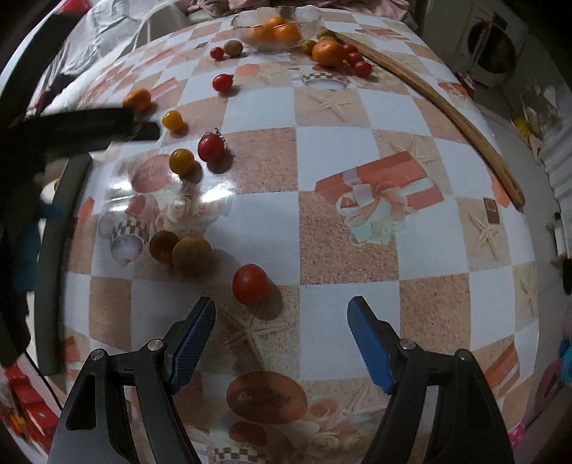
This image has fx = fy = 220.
1. Is pixel (225, 237) more than 20 cm from where the picture was taken? Format: JSON
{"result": false}
2. farther from camera: the wooden stick at (446, 110) or the red tomato at (250, 283)? Format: JSON
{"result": "wooden stick"}
3. Assess if pixel (324, 143) is at a larger distance from the camera than pixel (297, 280). Format: JSON
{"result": true}
4. Estimate the distance between the camera and pixel (310, 97). [centimetres] Format: JSON
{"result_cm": 17.6}
5. Let me know the depth of pixel (309, 256). [centimetres] Format: JSON
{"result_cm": 13.9}
6. Which object lies further away from the lens, pixel (105, 237) or pixel (338, 280)? Format: JSON
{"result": "pixel (105, 237)"}
